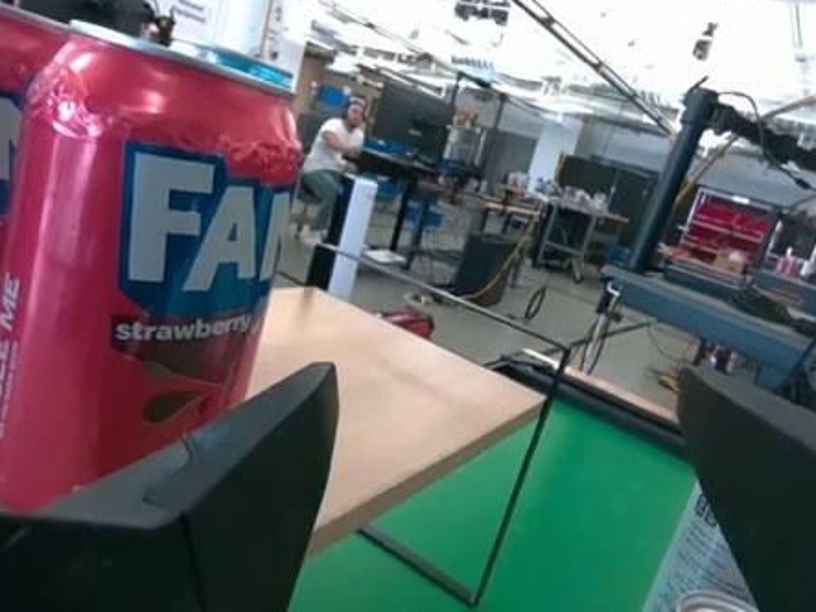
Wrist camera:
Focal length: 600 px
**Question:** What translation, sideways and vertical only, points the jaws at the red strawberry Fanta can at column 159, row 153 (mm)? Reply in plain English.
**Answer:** Approximately 74 millimeters left and 39 millimeters up.

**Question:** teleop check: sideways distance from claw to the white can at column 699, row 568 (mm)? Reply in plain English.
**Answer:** Approximately 86 millimeters right.

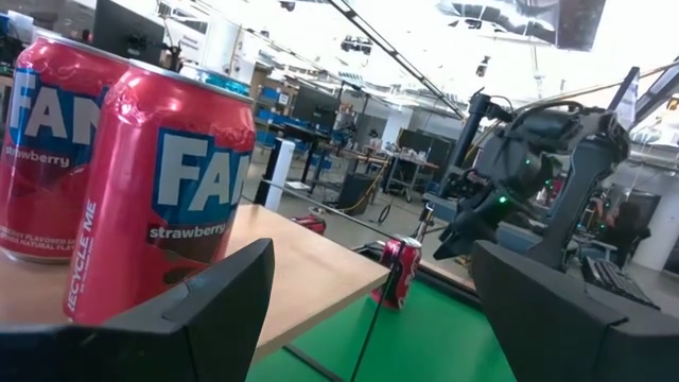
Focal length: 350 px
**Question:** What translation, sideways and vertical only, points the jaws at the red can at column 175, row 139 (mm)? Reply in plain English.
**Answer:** Approximately 73 millimeters left and 31 millimeters up.

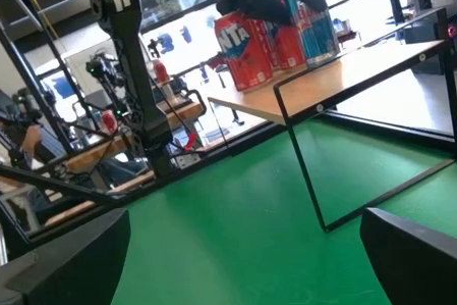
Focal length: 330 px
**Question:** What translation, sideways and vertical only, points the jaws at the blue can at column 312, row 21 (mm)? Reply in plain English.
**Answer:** Approximately 115 millimeters right and 91 millimeters up.

